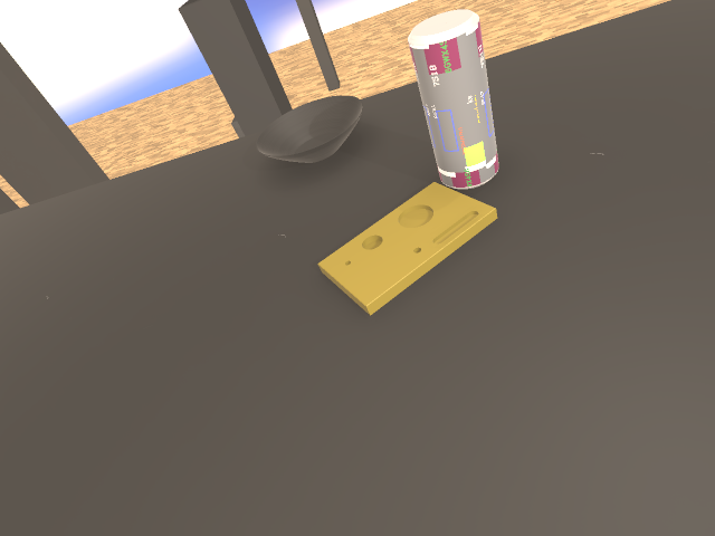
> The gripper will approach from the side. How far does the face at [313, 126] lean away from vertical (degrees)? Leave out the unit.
51
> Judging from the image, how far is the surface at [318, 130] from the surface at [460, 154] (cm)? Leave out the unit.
25
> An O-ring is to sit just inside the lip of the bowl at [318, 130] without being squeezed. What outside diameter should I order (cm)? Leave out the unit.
13
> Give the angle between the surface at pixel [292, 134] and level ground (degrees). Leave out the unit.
40
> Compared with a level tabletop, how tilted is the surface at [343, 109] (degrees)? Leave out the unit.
42
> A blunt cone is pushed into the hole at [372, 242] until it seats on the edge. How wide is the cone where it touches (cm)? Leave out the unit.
2
